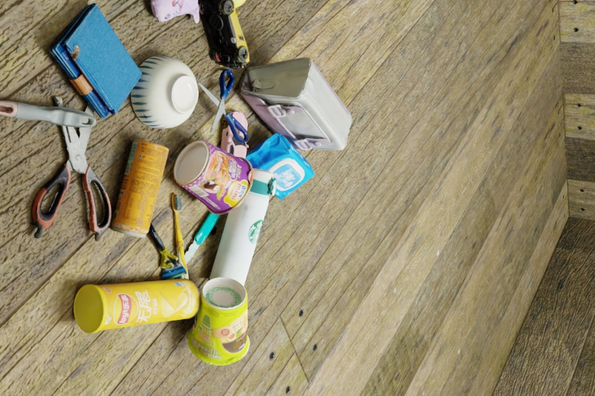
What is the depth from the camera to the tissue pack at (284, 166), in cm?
122.3
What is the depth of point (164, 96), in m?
0.968
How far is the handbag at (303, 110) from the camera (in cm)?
118.9
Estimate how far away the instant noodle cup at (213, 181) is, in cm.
107.2
